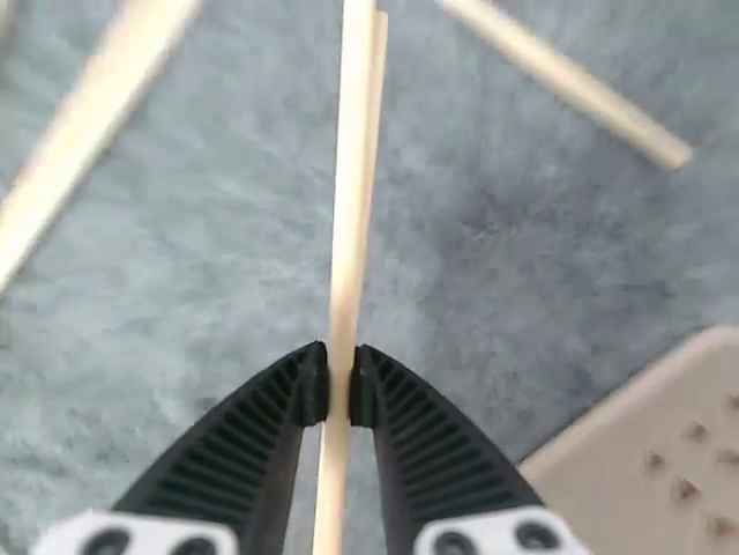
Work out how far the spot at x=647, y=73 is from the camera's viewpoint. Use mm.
about 201 millimetres

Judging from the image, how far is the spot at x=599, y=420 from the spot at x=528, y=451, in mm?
about 34 millimetres

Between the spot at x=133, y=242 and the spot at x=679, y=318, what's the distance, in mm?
about 227 millimetres

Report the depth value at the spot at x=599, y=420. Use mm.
about 229 millimetres

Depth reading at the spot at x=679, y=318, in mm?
about 224 millimetres

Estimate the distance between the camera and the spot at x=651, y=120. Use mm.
about 205 millimetres

